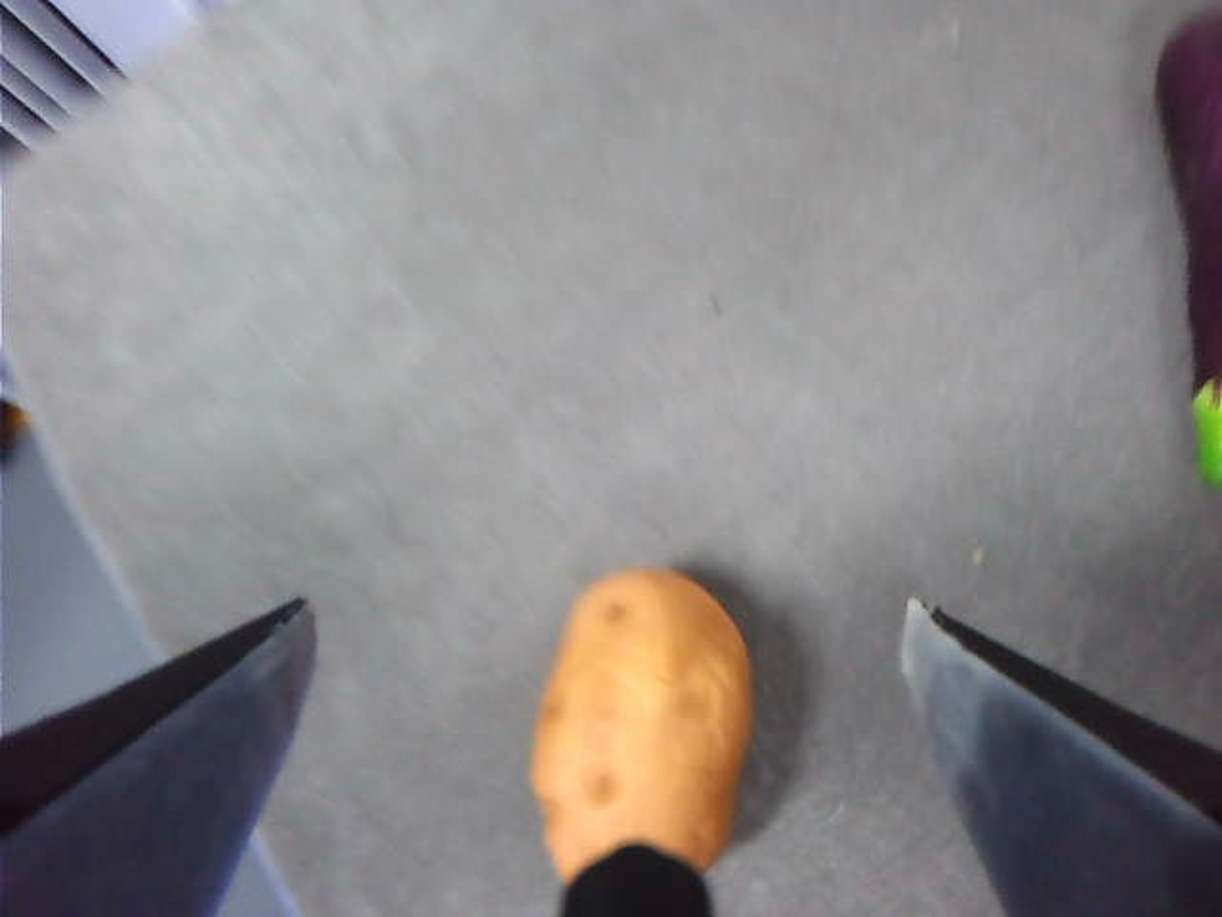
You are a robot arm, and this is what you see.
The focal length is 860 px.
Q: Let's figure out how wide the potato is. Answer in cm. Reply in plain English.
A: Edge to edge, the potato spans 5.8 cm.
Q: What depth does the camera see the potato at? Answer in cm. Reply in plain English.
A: The range from the camera to the potato is 22.3 cm.
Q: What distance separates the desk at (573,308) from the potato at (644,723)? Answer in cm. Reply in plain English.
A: Taking depth into account, the desk and the potato are 16.7 cm apart.
